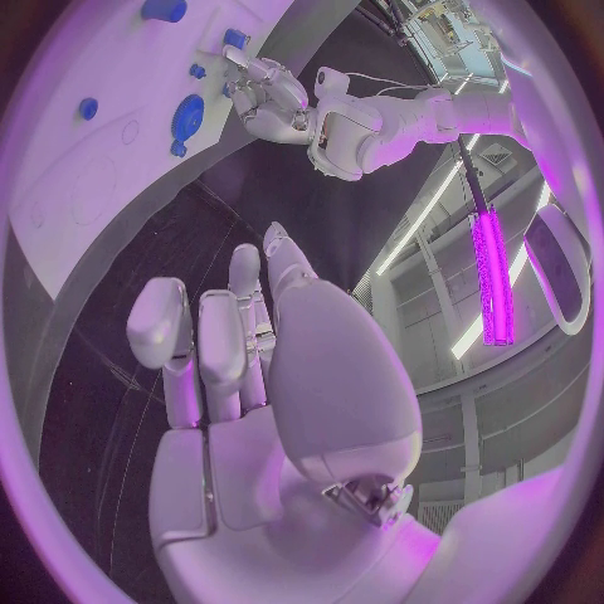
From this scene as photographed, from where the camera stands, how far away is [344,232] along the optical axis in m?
1.196

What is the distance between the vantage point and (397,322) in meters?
2.440

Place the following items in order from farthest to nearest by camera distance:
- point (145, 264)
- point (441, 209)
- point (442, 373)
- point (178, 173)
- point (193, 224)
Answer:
1. point (441, 209)
2. point (442, 373)
3. point (193, 224)
4. point (145, 264)
5. point (178, 173)

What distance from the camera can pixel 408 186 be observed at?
105.3cm

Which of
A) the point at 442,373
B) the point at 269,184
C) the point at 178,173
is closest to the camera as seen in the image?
the point at 178,173

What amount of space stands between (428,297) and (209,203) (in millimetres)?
3053

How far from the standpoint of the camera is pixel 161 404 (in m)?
0.511

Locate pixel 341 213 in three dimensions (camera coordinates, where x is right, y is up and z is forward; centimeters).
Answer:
(31.8, 49.7, 111.7)

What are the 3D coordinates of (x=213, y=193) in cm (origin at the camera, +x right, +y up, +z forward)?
(-45.1, 46.9, 78.8)

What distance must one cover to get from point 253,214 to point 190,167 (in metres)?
0.685

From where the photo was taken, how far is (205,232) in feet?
2.342

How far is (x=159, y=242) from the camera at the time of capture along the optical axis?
0.559 meters

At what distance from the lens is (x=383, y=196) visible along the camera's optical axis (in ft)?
3.555

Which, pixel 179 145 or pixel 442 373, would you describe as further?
pixel 442 373

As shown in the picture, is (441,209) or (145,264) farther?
(441,209)

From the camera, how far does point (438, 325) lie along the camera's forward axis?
2073 millimetres

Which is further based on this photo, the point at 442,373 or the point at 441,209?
the point at 441,209

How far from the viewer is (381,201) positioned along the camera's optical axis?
3.621ft

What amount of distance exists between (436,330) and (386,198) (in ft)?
6.587

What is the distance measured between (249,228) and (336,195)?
604 mm

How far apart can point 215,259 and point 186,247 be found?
14.3 centimetres

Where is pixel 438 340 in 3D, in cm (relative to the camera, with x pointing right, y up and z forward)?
(210.0, -46.6, 197.4)

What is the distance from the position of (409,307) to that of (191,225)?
305.4 centimetres
